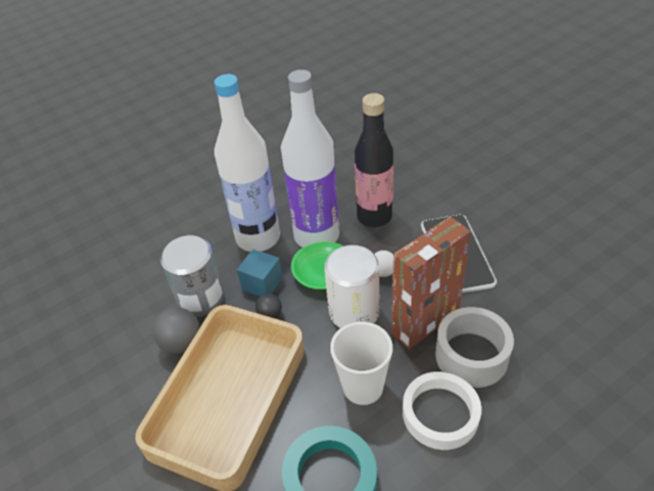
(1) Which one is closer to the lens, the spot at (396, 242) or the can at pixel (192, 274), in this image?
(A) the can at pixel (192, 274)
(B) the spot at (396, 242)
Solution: A
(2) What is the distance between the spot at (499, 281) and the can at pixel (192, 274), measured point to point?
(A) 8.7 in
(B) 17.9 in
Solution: B
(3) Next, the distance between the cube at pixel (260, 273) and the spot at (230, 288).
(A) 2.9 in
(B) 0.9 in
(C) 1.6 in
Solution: A
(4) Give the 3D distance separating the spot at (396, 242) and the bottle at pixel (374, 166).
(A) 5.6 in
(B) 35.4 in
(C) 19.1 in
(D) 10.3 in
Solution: A
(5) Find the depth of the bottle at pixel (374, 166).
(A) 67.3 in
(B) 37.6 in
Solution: B
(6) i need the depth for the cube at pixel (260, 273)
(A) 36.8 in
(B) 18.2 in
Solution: A
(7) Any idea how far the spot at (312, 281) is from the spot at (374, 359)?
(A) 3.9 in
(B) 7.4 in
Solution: B
